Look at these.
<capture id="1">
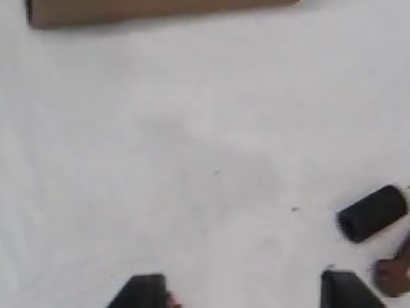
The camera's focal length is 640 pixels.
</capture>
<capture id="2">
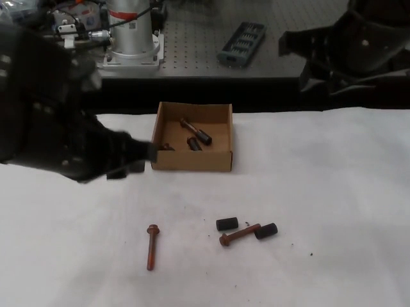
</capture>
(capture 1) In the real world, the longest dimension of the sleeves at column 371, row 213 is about 3.8 cm.
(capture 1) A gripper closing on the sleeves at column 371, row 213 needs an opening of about 1.8 cm.
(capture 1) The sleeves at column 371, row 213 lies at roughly 31.8 cm from the camera.
